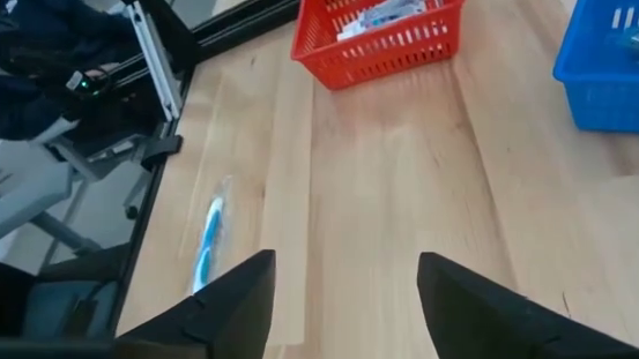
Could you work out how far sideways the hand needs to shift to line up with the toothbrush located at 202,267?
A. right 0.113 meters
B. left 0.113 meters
B. left 0.113 meters
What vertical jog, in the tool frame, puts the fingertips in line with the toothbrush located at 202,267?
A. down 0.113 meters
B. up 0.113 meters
A. down 0.113 meters
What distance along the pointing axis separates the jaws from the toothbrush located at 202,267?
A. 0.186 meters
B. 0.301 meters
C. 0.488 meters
A. 0.186 meters
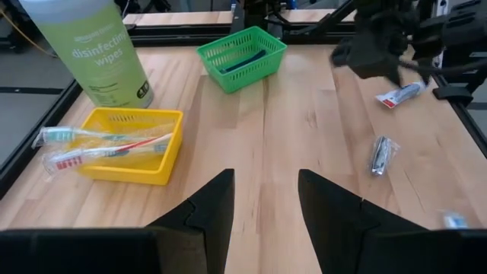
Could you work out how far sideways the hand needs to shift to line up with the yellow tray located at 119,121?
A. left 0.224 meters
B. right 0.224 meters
A. left 0.224 meters
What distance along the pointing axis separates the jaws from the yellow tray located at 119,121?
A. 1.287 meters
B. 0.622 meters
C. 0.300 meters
C. 0.300 meters
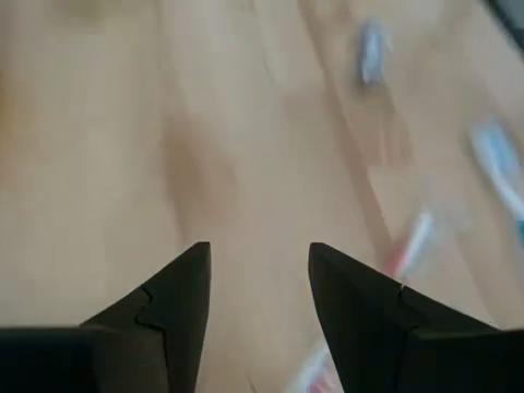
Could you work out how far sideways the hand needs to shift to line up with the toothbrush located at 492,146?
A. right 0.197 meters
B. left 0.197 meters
A. right 0.197 meters
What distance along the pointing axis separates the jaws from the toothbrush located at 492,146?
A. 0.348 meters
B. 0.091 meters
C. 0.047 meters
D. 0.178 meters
D. 0.178 meters
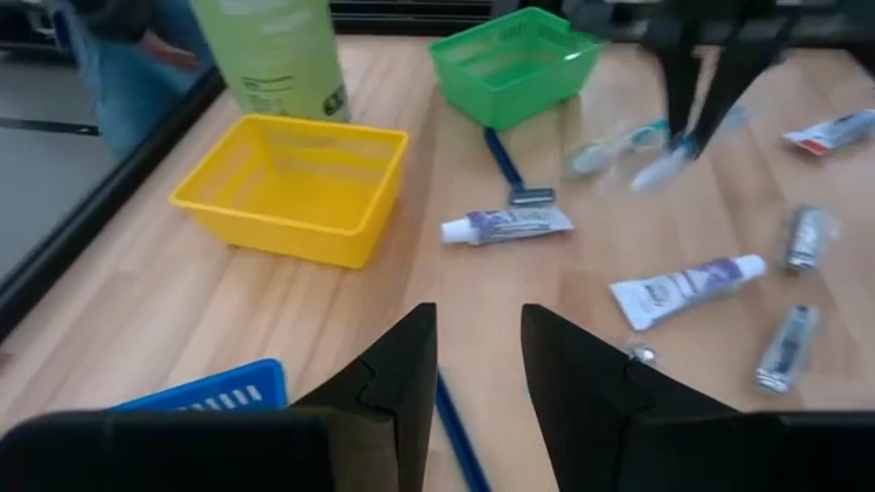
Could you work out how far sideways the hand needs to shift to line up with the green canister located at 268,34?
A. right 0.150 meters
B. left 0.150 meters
B. left 0.150 meters
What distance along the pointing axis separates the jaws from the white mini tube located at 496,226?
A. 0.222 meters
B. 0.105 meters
A. 0.222 meters
